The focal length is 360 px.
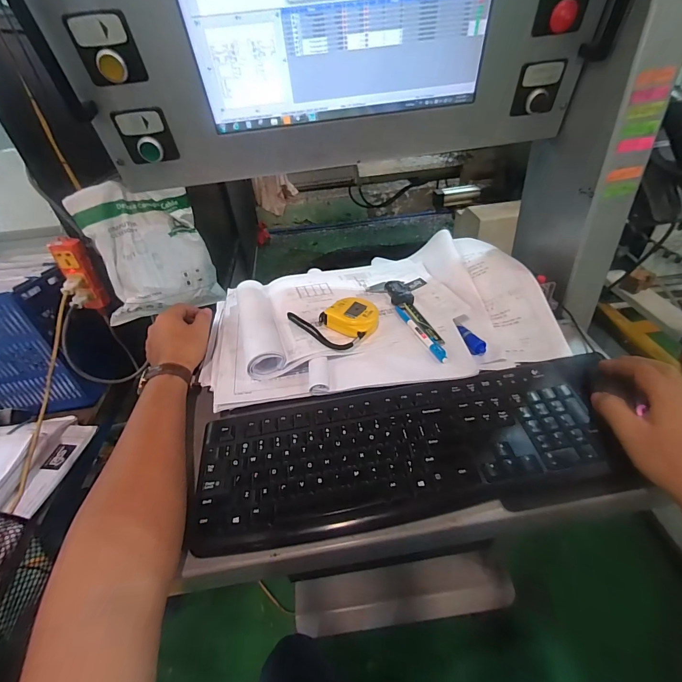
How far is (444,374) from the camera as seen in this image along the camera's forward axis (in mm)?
447

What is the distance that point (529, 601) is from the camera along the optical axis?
3.507 ft

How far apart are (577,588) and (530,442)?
3.255 feet

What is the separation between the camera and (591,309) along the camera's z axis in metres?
0.577

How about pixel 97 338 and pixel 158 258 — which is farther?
pixel 97 338

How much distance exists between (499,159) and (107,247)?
6.963 ft

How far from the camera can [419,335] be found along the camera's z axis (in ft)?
1.646

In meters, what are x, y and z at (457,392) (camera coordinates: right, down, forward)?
(0.142, 0.062, 0.426)

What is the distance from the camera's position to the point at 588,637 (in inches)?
37.73

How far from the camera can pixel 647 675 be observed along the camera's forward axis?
865 mm

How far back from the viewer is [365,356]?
0.483 m

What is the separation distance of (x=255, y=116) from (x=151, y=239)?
36.8cm

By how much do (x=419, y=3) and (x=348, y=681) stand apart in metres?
1.560

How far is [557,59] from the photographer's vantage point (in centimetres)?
45.1

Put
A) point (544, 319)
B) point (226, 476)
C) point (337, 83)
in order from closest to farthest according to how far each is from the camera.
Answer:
point (226, 476)
point (337, 83)
point (544, 319)

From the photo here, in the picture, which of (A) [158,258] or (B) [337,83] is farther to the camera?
(A) [158,258]

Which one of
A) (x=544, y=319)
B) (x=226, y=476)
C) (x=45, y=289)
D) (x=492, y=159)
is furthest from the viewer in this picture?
(x=492, y=159)

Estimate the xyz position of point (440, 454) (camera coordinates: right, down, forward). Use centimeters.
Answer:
(10.6, 12.0, 37.4)

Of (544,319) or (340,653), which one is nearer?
(544,319)

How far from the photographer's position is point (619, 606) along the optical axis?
92.6cm

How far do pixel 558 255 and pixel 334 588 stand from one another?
1119 millimetres

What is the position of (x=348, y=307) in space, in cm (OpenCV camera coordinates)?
(1.1, -4.8, 51.2)

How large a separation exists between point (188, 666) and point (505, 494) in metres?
1.329
